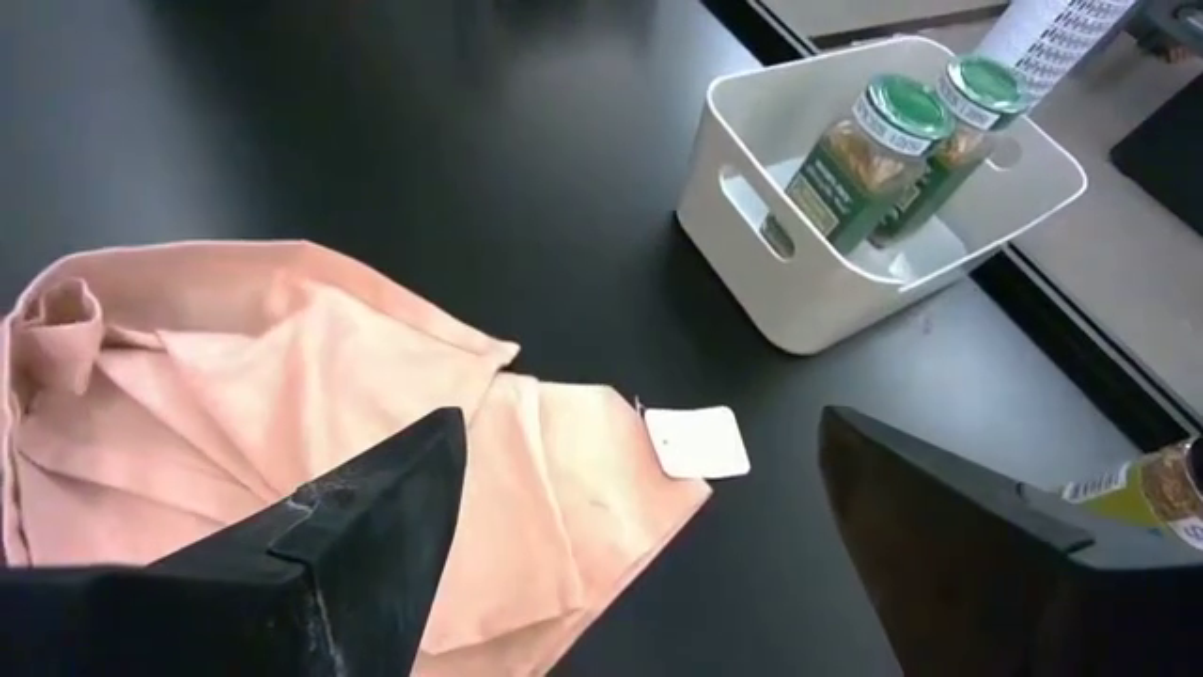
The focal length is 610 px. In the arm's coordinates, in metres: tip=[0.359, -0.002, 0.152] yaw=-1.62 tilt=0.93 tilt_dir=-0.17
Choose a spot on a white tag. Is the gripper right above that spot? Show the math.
White tag: at (696, 442)
Going straight down, the gripper lands at: (564, 583)
Offset right in the image: about 0.063 m
Offset up in the image: about 0.067 m
Image right, in the arm's axes = (cos(yaw), sin(yaw)) = (cos(-1.62), sin(-1.62)) = (-0.049, -0.999)
Image up, in the arm's axes = (-sin(yaw), cos(yaw)) = (0.999, -0.049)
Move = offset right * image right + offset up * image up = 0.063 * (-0.049, -0.999) + 0.067 * (0.999, -0.049) = (0.064, -0.066) m
Target = tip + move = (0.359, -0.002) + (0.064, -0.066) = (0.423, -0.068) m
Length of the move = sqrt(0.064^2 + (-0.066)^2) = 0.092 m
Lined up (within 0.02 m)? 0.092 >= 0.02, so no
